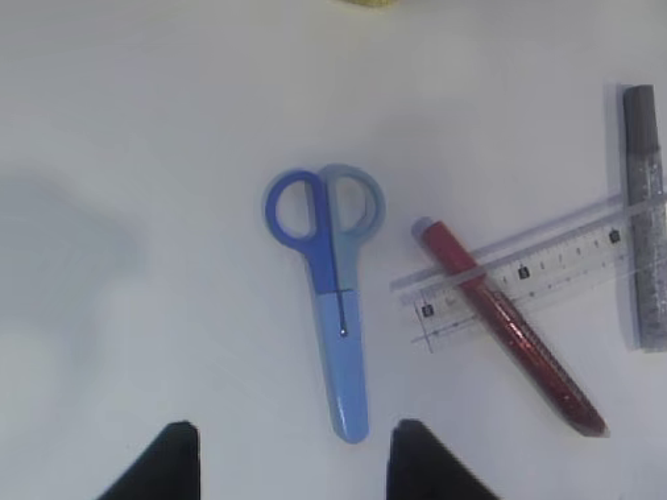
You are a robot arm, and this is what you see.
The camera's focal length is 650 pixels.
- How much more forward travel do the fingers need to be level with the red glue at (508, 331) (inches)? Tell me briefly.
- Around 6.7 in forward.
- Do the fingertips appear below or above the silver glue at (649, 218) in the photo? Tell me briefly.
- The fingertips appear below the silver glue at (649, 218) in the photo.
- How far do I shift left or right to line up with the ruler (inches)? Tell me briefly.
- Looks like 4.9 in to the right.
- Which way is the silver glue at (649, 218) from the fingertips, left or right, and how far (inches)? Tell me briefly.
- Just about 6.7 in to the right.
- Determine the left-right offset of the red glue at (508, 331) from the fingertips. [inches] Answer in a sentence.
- That's 3.9 in to the right.
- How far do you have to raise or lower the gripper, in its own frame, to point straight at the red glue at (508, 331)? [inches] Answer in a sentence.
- You'd move 1.9 in down.
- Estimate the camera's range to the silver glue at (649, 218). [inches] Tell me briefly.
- Looks like 12.3 in.
